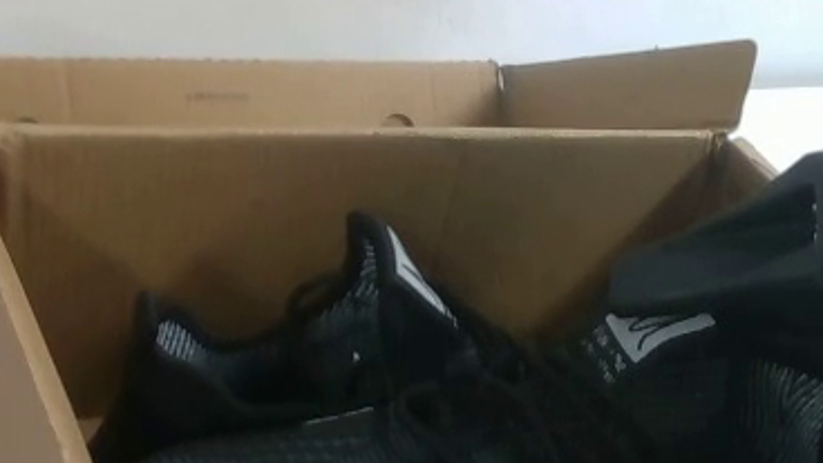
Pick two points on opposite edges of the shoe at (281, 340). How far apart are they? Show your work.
Real size: about 11.0 cm
Edge pixels: (112, 405), (427, 284)
Apparent size = sqrt((427 - 112)^2 + (405 - 284)^2) = 337 px
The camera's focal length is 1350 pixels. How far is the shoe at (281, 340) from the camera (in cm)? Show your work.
Distance = focal length * real size / apparent size = 1350 * 11.0 / 337 = 44.1 cm
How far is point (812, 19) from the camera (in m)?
0.920
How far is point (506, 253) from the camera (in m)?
0.570
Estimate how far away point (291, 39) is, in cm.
72.4
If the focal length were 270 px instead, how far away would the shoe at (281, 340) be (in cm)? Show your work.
Distance = focal length * real size / apparent size = 270 * 11.0 / 337 = 8.8 cm
